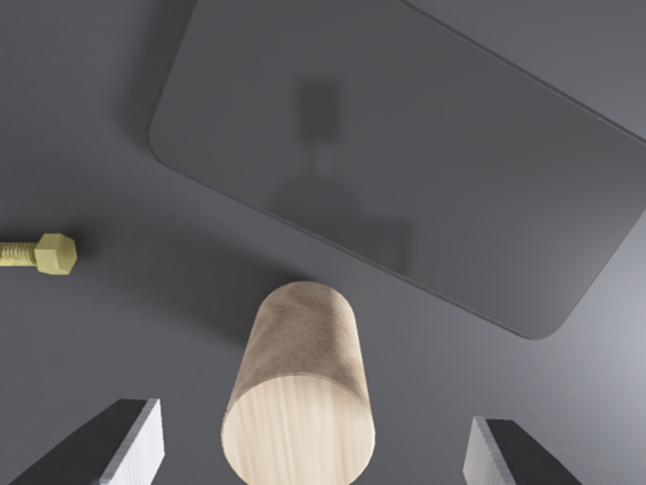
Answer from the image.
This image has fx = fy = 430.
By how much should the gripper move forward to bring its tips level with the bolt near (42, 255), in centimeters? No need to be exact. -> Still 5 cm.
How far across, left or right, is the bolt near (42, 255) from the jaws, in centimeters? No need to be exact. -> Roughly 9 cm left.
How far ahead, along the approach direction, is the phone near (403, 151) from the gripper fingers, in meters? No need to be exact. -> The phone near (403, 151): 0.06 m.
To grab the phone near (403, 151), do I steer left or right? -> Right, as far as I can tell.
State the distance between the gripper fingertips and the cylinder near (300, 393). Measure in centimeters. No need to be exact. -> About 1 cm from the cylinder near (300, 393).
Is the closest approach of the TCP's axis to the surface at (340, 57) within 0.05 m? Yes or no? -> No
